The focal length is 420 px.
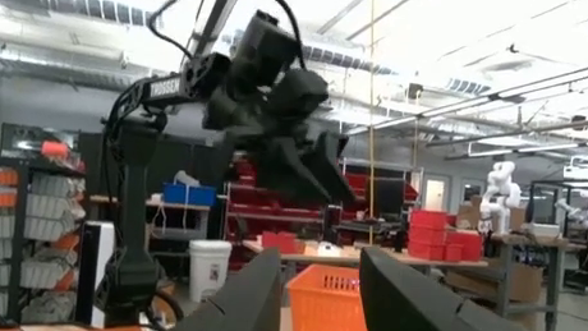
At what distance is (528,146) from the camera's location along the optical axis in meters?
5.232

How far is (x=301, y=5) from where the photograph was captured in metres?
3.769

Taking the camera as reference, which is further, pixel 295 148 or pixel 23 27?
pixel 23 27

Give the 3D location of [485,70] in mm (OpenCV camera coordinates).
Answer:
(2120, -1045, 4734)

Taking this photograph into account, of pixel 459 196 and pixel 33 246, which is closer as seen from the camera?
pixel 33 246

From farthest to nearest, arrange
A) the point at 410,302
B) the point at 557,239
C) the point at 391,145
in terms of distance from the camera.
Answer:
1. the point at 391,145
2. the point at 557,239
3. the point at 410,302

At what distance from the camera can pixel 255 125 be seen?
1.512ft

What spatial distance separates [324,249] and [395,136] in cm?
272.1

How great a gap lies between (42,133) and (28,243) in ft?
9.100

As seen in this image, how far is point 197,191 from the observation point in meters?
3.816

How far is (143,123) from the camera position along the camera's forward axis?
2.287 feet

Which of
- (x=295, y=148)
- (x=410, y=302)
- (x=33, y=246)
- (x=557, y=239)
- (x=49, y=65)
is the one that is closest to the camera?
(x=410, y=302)

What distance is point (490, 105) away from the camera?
515.0 cm

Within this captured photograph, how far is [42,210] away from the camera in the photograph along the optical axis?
2.212 metres

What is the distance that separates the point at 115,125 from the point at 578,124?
562.1cm

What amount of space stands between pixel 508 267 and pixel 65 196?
311.6 cm

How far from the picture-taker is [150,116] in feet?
2.304

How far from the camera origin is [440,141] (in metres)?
5.189

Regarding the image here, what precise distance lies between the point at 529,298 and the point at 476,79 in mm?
2438

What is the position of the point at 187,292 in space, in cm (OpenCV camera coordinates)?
(-96.8, 114.5, 363.3)

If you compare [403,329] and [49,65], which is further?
[49,65]

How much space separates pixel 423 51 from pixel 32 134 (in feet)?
14.313

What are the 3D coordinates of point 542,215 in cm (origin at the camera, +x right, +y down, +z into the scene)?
(296.9, 60.2, 499.5)
